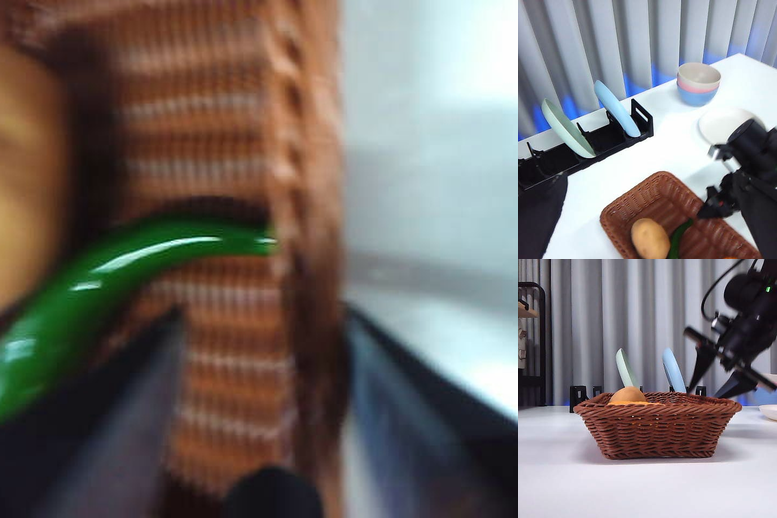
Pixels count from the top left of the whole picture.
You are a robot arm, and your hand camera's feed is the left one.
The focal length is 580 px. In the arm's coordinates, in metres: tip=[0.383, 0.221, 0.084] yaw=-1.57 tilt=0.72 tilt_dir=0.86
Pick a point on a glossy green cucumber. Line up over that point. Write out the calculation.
Glossy green cucumber: at (99, 299)
Going straight down, the gripper lands at: (365, 300)
Offset right in the picture ≈ -0.077 m
Offset up in the picture ≈ -0.002 m
Picture right, in the arm's axes = (cos(yaw), sin(yaw)) = (cos(-1.57), sin(-1.57)) = (0.001, -1.000)
Picture up, in the arm's axes = (-sin(yaw), cos(yaw)) = (1.000, 0.001)
Move = offset right * picture right + offset up * picture up = -0.077 * (0.001, -1.000) + (-0.002) * (1.000, 0.001) = (-0.002, 0.077) m
Target = tip + move = (0.383, 0.221) + (-0.002, 0.077) = (0.381, 0.298) m
Length of the move = sqrt((-0.002)^2 + 0.077^2) = 0.077 m
Already lined up (within 0.02 m)? 0.077 >= 0.02, so no
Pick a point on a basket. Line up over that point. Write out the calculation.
Basket: at (228, 92)
Going straight down, the gripper lands at: (365, 300)
Offset right in the picture ≈ -0.040 m
Offset up in the picture ≈ 0.067 m
Picture right, in the arm's axes = (cos(yaw), sin(yaw)) = (cos(-1.57), sin(-1.57)) = (0.001, -1.000)
Picture up, in the arm's axes = (-sin(yaw), cos(yaw)) = (1.000, 0.001)
Move = offset right * picture right + offset up * picture up = -0.040 * (0.001, -1.000) + 0.067 * (1.000, 0.001) = (0.067, 0.040) m
Target = tip + move = (0.383, 0.221) + (0.067, 0.040) = (0.450, 0.261) m
Length of the move = sqrt(0.067^2 + 0.040^2) = 0.078 m
Already lined up (within 0.02 m)? 0.078 >= 0.02, so no
